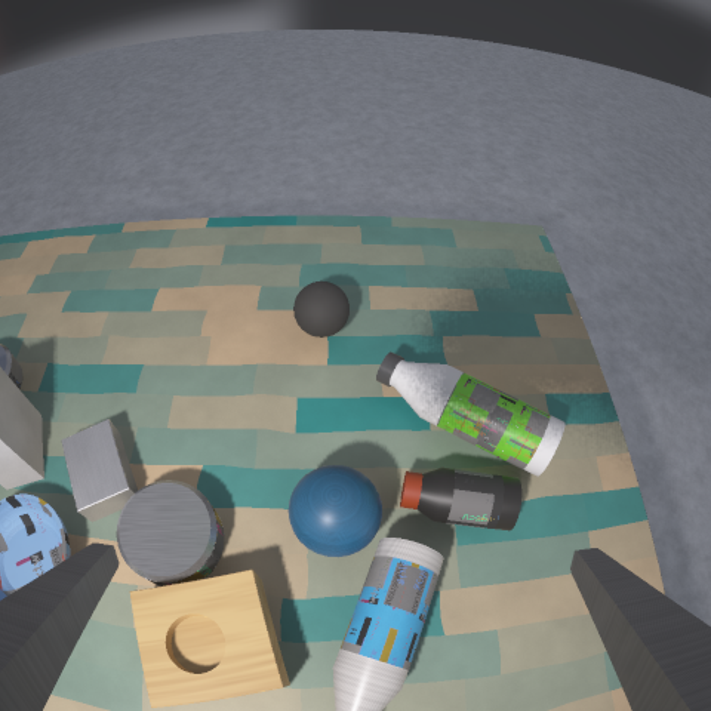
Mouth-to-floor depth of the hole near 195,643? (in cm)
1.3 cm
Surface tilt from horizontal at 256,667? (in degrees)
0 degrees
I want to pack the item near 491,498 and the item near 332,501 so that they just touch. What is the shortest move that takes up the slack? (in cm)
1.8 cm
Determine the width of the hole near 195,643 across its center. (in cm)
4.4 cm
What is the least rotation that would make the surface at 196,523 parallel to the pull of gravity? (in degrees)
90 degrees
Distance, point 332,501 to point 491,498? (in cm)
12.5 cm
